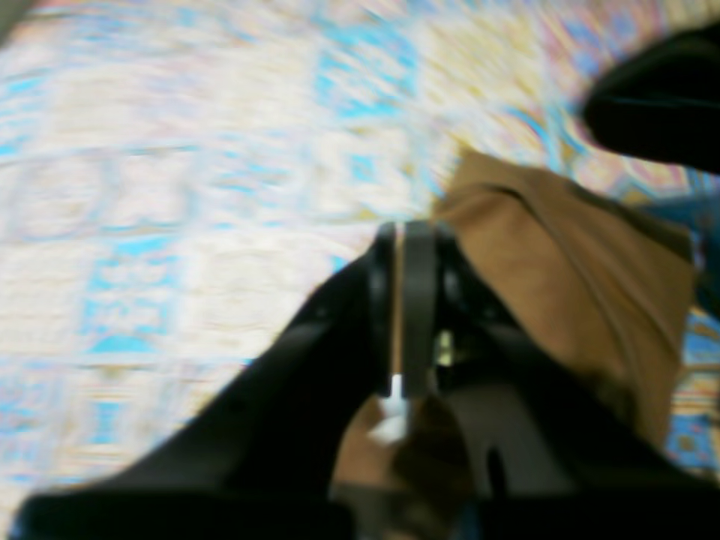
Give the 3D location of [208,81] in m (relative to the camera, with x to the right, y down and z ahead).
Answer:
(-0.130, -0.165, 0.377)

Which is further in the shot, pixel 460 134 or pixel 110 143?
pixel 110 143

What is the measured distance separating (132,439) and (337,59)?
1.058ft

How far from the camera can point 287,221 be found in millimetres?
310

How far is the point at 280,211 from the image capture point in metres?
0.31

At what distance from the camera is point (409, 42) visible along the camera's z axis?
329mm

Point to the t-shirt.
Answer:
(563, 262)

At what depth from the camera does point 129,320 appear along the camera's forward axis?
1.068ft

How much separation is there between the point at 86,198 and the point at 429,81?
0.30 meters

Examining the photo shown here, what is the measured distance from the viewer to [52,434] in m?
0.32

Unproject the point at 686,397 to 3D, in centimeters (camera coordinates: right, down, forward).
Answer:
(17.7, 6.9, 19.7)

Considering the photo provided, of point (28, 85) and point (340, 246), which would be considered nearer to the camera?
point (340, 246)

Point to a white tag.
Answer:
(391,419)

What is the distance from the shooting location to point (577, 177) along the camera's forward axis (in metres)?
0.25

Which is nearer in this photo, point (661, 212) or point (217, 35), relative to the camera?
point (661, 212)

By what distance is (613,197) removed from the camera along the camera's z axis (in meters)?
0.24

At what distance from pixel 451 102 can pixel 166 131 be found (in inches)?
9.55

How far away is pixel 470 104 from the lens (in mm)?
294

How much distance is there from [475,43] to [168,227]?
0.28m
